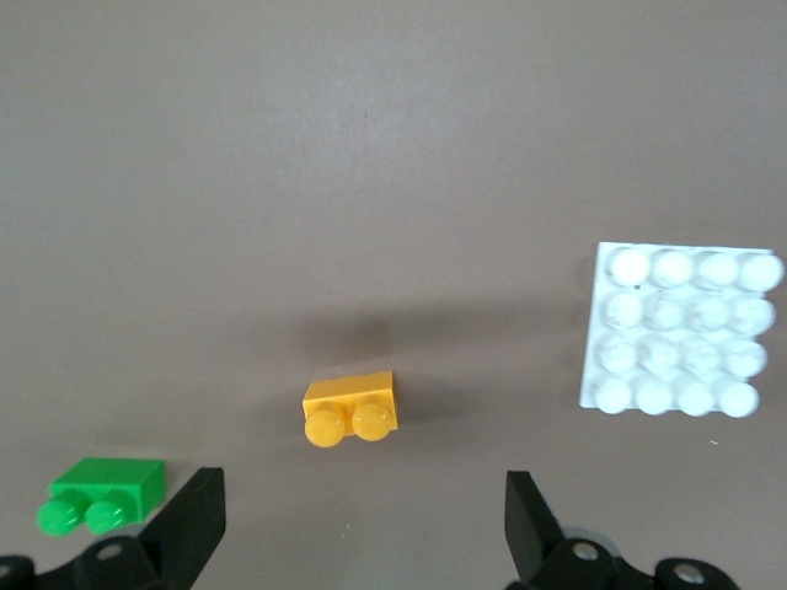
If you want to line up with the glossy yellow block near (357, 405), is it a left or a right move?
Confirmed: left.
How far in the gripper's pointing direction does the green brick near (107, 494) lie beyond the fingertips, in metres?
0.157 m or so.
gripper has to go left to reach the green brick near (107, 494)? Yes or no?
Yes.
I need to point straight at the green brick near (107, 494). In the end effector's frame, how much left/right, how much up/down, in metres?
Go 0.191 m left and 0.087 m down.
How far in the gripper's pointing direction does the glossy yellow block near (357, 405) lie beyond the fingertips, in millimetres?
It's 159 mm.
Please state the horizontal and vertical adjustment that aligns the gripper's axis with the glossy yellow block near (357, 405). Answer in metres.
It's 0.017 m left and 0.023 m down.
